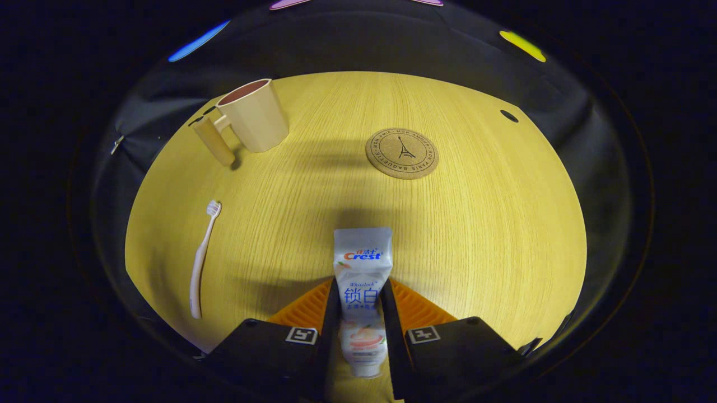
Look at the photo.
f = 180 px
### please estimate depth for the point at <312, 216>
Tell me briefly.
18 cm, roughly.

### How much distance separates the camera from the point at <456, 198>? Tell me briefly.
Close to 18 cm.

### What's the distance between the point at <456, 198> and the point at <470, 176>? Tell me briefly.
Best guess: 5 cm.

